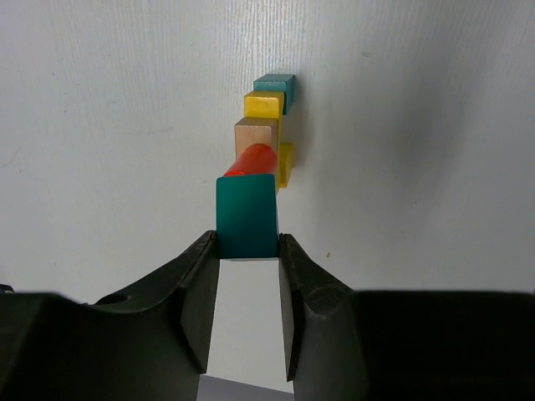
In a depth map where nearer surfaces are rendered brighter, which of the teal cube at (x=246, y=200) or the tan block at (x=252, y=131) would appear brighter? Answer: the teal cube
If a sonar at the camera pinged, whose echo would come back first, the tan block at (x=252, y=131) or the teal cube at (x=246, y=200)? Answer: the teal cube
